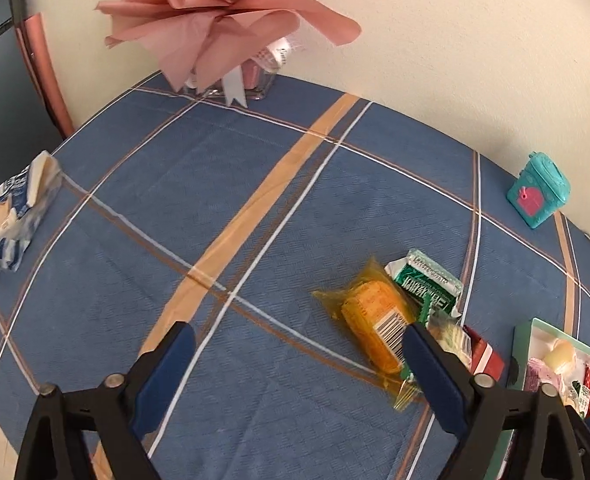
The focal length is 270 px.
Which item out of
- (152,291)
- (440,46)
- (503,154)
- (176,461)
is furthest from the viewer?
(503,154)

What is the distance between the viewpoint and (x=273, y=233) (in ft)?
0.812

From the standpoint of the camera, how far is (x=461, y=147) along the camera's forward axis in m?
0.356

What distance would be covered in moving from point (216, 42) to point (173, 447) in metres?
0.403

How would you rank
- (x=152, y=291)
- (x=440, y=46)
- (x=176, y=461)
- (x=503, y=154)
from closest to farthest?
(x=176, y=461) → (x=152, y=291) → (x=440, y=46) → (x=503, y=154)

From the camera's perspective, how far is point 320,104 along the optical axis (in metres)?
0.373

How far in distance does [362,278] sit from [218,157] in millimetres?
215

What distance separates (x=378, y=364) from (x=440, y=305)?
65mm

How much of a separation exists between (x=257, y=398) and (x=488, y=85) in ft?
1.584

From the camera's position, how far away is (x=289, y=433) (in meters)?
0.160

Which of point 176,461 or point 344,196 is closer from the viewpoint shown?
point 176,461

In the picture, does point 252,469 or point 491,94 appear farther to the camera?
point 491,94

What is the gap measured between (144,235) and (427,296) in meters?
0.260

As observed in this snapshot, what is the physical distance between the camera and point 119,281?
0.210 metres

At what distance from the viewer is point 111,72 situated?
0.408m

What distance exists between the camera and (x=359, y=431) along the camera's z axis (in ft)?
0.532

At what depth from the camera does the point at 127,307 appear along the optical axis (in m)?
0.198

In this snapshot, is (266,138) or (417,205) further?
(266,138)

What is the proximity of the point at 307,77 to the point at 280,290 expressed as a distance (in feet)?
1.261

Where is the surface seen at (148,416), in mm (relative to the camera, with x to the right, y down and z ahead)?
(-44, 51, 57)

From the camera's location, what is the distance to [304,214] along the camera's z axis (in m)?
0.260

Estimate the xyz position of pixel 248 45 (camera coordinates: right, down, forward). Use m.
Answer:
(-0.049, -0.205, 0.225)

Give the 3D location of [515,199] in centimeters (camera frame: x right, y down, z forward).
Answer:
(32.4, -6.3, 29.2)
